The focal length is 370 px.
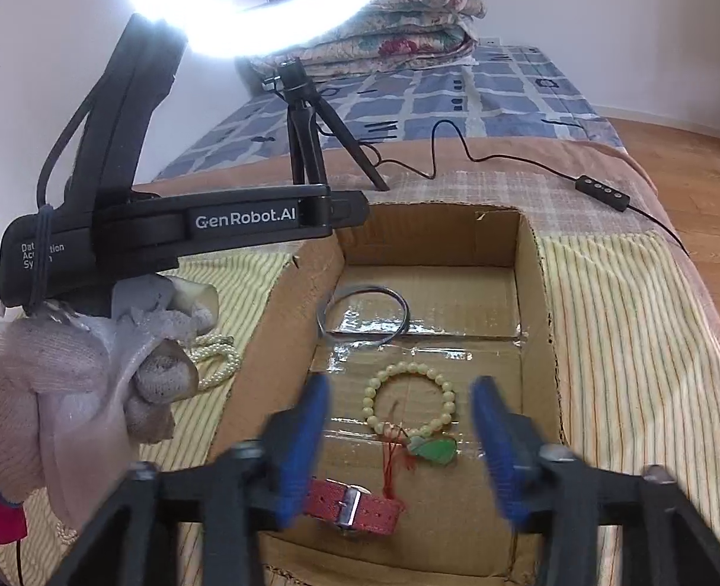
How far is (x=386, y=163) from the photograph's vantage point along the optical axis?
479 millimetres

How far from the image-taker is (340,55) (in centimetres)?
93.8

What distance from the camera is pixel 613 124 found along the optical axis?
3.791 feet

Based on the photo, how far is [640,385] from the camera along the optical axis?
0.632 ft

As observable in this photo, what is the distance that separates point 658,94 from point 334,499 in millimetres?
1861

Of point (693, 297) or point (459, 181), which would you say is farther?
point (459, 181)

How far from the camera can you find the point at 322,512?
0.143 meters

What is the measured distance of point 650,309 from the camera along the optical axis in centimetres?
22.5

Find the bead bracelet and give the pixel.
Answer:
[369,398]

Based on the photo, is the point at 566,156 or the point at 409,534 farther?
the point at 566,156

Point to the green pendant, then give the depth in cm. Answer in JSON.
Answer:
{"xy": [436, 451], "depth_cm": 20.2}

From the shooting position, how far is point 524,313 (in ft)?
0.790

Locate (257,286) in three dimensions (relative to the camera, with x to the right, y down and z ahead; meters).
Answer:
(-0.102, -0.006, 0.352)

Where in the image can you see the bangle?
(405,321)

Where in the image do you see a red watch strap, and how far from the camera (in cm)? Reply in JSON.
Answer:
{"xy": [357, 504], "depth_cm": 14.5}

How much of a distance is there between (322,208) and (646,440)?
0.775 feet

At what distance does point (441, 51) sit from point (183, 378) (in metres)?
1.090

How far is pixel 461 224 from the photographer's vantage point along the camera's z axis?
0.279 meters

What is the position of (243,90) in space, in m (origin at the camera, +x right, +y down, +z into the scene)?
(-0.409, -0.677, 1.056)

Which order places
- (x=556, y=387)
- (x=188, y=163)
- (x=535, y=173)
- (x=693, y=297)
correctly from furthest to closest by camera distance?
(x=188, y=163), (x=535, y=173), (x=693, y=297), (x=556, y=387)

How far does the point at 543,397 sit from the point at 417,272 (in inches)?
6.42
